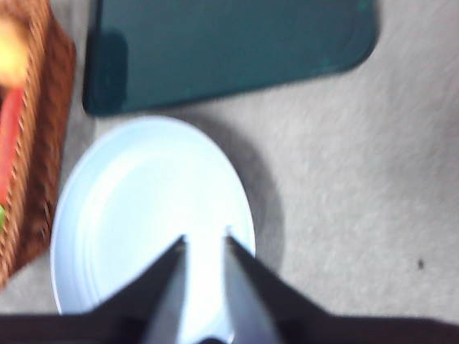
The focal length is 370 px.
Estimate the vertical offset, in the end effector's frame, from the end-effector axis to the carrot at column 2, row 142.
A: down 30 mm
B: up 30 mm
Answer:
A
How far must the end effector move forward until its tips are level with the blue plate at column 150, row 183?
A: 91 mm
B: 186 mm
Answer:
B
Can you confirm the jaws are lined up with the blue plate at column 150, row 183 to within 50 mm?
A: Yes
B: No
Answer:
B
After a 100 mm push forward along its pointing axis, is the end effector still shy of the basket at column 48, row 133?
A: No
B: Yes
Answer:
B
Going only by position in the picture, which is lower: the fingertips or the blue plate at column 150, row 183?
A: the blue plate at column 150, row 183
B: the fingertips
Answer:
B
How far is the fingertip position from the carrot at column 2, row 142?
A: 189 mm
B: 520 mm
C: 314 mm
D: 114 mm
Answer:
C
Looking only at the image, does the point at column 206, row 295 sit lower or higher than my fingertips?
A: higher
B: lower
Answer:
B
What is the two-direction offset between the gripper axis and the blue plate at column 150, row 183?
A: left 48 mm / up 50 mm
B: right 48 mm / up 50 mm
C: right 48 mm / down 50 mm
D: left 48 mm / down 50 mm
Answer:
D
